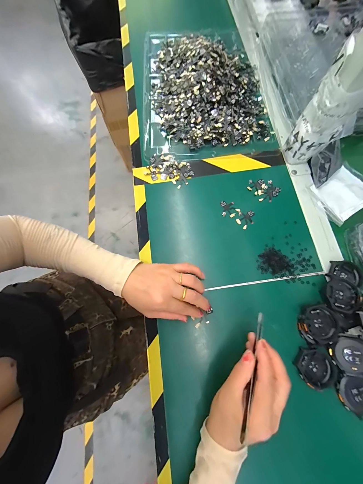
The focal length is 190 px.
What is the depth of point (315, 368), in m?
0.27
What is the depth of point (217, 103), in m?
0.39
